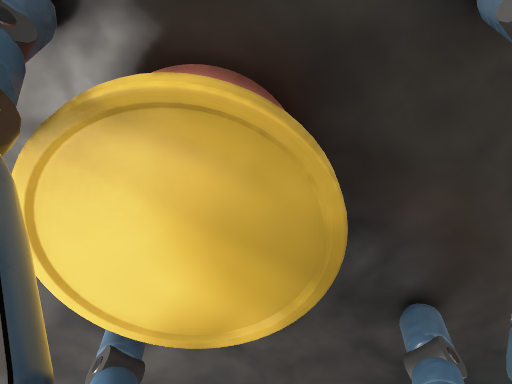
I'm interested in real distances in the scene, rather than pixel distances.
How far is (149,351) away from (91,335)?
36 mm

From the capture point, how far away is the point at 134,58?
0.485 feet

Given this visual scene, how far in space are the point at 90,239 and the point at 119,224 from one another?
0.039ft

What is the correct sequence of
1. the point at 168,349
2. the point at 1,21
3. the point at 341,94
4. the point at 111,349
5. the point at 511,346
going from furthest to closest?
the point at 168,349
the point at 111,349
the point at 341,94
the point at 1,21
the point at 511,346

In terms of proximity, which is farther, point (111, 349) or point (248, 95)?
point (111, 349)

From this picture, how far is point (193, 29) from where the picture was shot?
142 millimetres

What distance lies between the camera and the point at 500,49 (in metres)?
0.145

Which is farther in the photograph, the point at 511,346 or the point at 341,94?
the point at 341,94

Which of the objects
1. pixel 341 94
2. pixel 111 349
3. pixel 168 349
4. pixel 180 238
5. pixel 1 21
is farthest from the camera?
pixel 168 349

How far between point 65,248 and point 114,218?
0.022 metres

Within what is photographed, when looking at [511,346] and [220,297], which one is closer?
[511,346]

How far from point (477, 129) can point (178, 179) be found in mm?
125

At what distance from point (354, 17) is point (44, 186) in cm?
11.6

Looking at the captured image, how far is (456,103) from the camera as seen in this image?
15.6cm

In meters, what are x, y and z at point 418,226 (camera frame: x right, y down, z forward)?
(0.077, 0.016, 0.189)

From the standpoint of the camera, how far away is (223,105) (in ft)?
0.327

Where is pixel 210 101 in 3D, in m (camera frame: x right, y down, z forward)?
(-0.011, -0.023, 0.099)

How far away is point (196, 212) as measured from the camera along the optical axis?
0.120m

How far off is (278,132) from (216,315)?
0.076 meters

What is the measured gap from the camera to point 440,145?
16.6cm

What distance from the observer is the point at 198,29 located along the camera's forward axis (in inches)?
5.60

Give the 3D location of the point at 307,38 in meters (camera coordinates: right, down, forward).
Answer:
(0.019, -0.055, 0.144)

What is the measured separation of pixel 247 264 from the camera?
0.430ft
